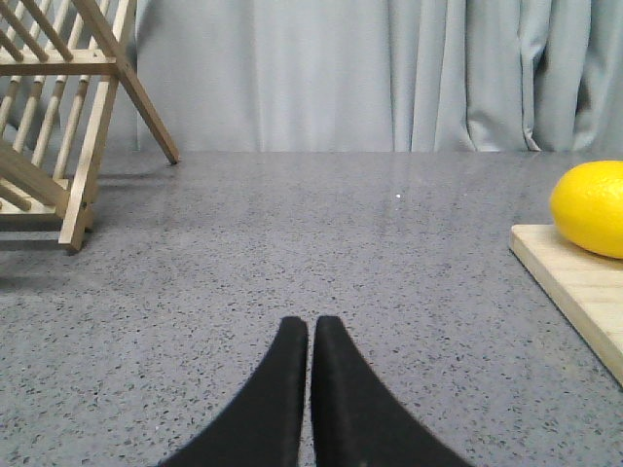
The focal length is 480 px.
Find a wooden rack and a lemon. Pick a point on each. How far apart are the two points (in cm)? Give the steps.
Wooden rack: at (94, 134), depth ≈ 42.3 cm
Lemon: at (593, 206), depth ≈ 31.3 cm
Offset across the image ≈ 37.7 cm
Depth offset = 42.3 − 31.3 = 11.0 cm
Total distance = √(offset across the image² + depth offset²) = √(37.7² + 11.0²) = 39.3 cm
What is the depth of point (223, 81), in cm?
67.1
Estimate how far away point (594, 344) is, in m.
0.263
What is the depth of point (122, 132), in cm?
70.0
